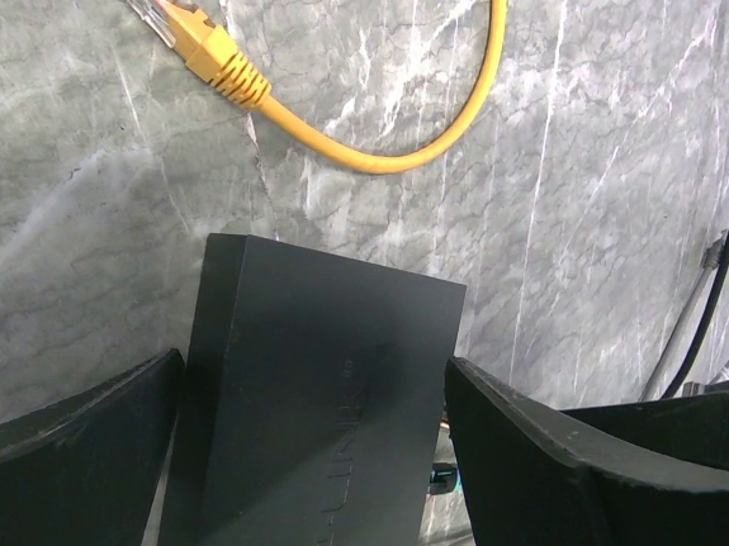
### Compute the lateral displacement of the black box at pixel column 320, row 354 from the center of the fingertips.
To be in line with the black box, the fingertips should slide 3 millimetres to the right.

